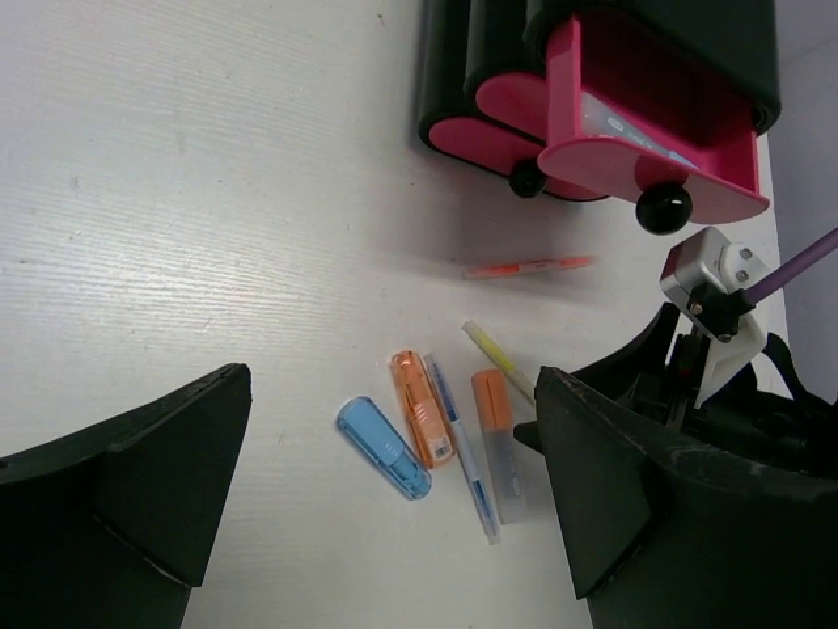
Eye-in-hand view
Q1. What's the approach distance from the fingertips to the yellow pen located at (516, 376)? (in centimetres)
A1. Roughly 14.7 centimetres.

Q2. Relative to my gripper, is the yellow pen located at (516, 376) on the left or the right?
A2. Right.

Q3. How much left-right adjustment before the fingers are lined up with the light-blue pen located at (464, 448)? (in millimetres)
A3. Right: 46 millimetres.

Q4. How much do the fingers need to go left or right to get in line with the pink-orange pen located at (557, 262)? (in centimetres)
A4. Right: 13.5 centimetres.

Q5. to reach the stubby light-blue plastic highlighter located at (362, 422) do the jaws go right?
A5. No.

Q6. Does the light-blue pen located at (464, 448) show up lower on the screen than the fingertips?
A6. Yes.

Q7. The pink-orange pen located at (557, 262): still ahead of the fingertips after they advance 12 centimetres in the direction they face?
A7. Yes.

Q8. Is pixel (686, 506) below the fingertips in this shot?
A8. Yes.

